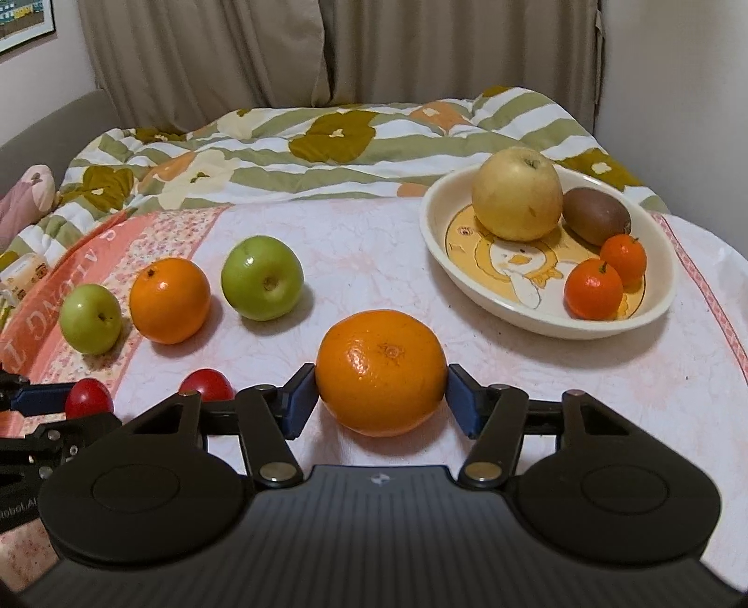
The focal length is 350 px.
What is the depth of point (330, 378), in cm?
12.3
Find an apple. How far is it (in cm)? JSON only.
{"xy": [261, 275], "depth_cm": 19.7}
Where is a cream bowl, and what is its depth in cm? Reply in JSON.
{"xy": [448, 197], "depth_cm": 27.0}
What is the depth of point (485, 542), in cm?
3.9
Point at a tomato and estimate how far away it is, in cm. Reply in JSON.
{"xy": [209, 383], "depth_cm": 16.0}
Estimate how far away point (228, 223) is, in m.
0.317
